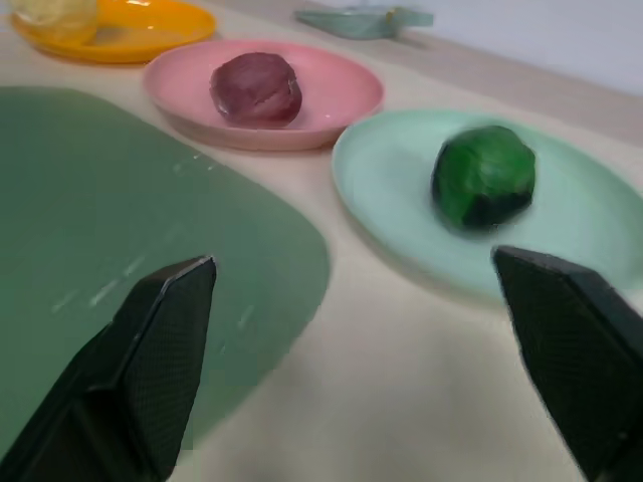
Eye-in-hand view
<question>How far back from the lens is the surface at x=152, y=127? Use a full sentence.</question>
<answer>The range from the camera to the surface at x=152, y=127 is 290 mm.</answer>
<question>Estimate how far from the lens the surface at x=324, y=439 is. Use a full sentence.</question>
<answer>Looking through the camera, the surface at x=324, y=439 is about 139 mm away.</answer>
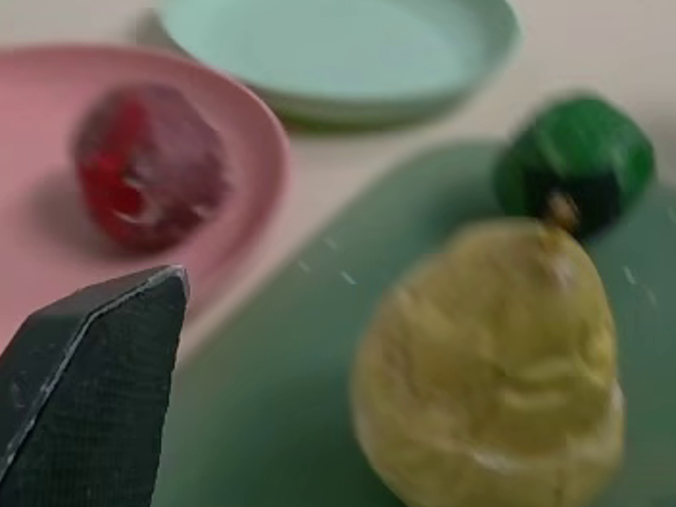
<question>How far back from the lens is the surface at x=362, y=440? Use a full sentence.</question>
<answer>The range from the camera to the surface at x=362, y=440 is 183 mm.</answer>
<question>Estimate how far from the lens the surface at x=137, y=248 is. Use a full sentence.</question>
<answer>Looking through the camera, the surface at x=137, y=248 is about 277 mm away.</answer>
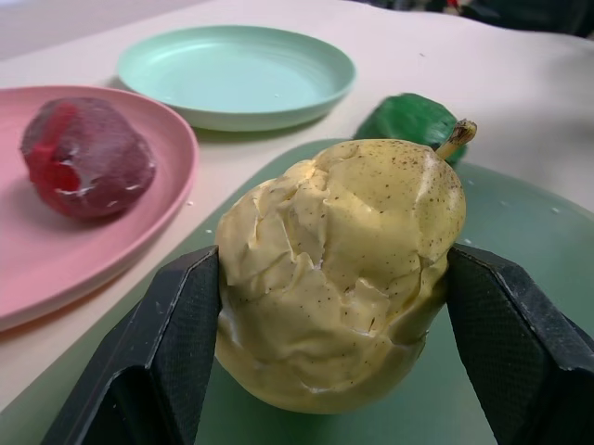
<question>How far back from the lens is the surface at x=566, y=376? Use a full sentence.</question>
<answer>The range from the camera to the surface at x=566, y=376 is 57 mm.</answer>
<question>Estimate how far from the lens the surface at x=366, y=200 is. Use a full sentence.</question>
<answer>Looking through the camera, the surface at x=366, y=200 is about 86 mm away.</answer>
